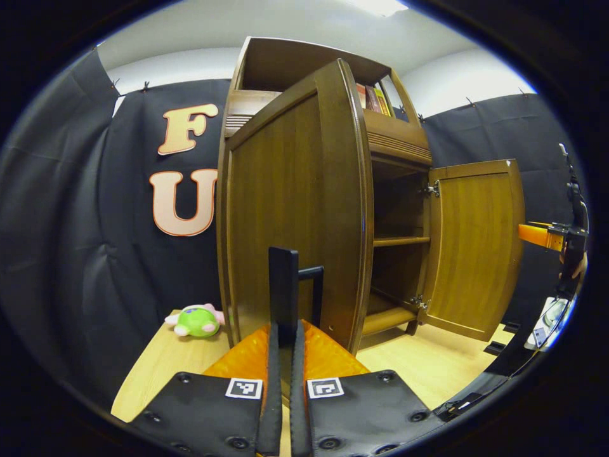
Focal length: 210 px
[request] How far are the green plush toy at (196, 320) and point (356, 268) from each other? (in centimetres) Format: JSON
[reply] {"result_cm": 58.1}
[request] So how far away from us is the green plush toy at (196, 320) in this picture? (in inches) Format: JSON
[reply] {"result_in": 19.2}
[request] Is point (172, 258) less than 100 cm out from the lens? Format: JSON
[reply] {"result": true}
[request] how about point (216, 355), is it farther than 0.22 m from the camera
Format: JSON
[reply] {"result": true}
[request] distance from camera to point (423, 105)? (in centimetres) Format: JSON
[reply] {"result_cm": 148.5}
